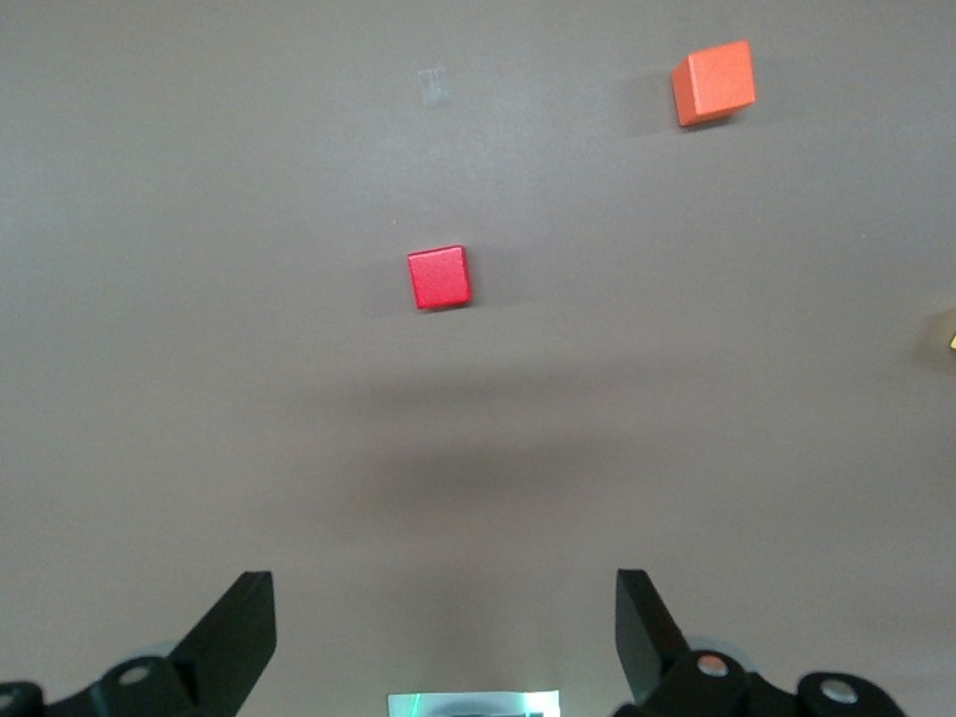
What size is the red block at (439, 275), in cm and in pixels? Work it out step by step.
Actual size ≈ 5.2 cm
Opposite edges: (435, 248), (444, 307)
Size in pixels = √((444 − 435)² + (307 − 248)²) = 60 px
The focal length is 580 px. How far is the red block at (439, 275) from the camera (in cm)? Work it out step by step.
Depth = focal length × actual size ÷ size in pixels = 580 × 5.2 ÷ 60 = 50.3 cm
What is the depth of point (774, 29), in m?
0.51
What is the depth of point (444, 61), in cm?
51.5
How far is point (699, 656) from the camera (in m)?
0.11
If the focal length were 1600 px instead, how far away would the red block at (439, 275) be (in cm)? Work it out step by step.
Depth = focal length × actual size ÷ size in pixels = 1600 × 5.2 ÷ 60 = 138.7 cm
